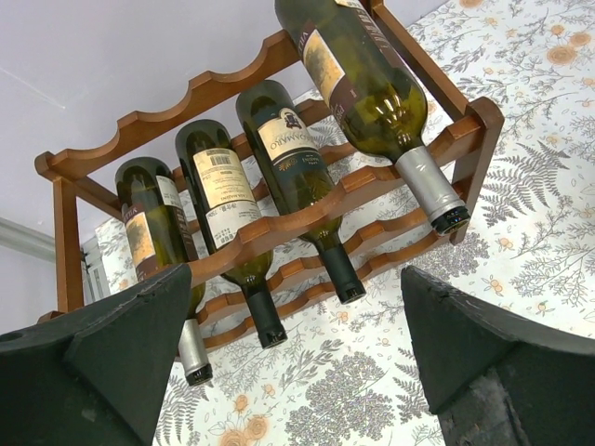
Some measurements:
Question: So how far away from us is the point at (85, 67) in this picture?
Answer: 48 cm

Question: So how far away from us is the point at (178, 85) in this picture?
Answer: 56 cm

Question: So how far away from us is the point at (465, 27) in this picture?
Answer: 65 cm

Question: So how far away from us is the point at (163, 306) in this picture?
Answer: 12 cm

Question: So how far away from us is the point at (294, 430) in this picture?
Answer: 48 cm

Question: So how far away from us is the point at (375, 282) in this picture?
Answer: 52 cm

